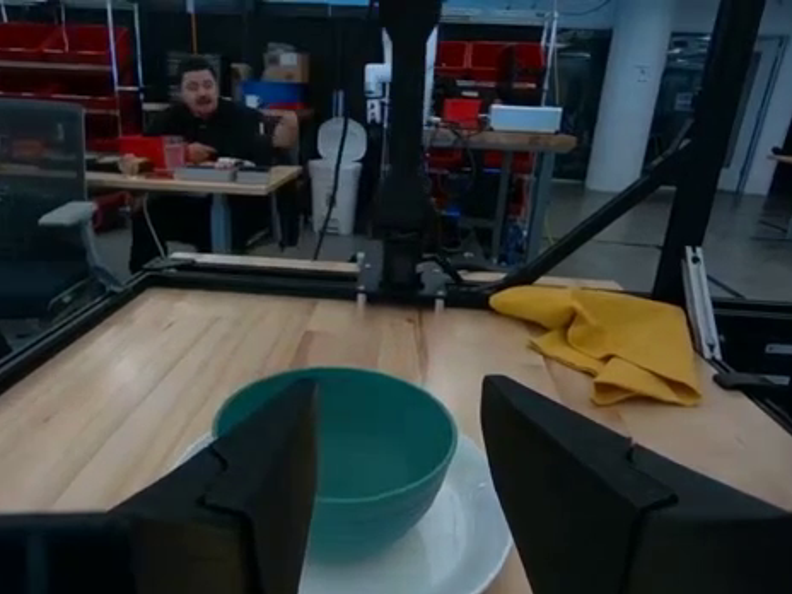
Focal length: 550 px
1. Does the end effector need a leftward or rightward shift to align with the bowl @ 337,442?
The answer is left.
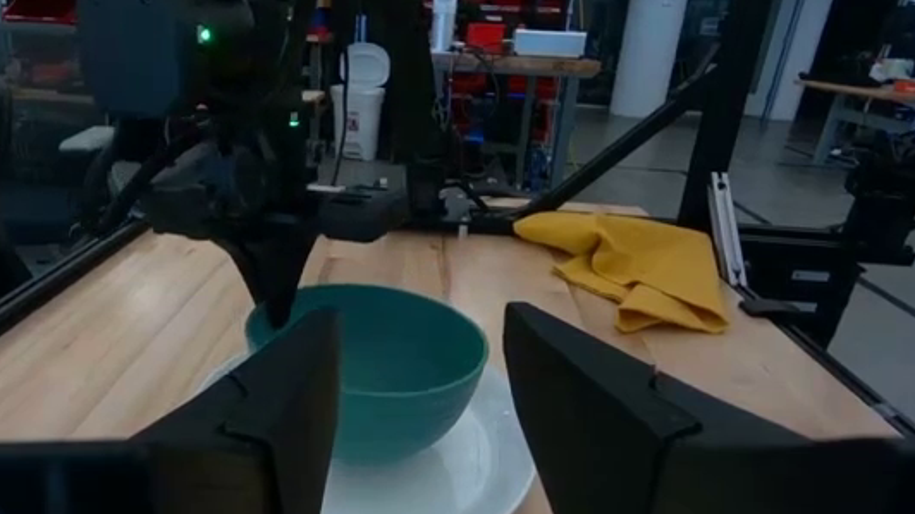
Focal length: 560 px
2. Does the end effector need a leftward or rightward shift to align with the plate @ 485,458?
The answer is right.
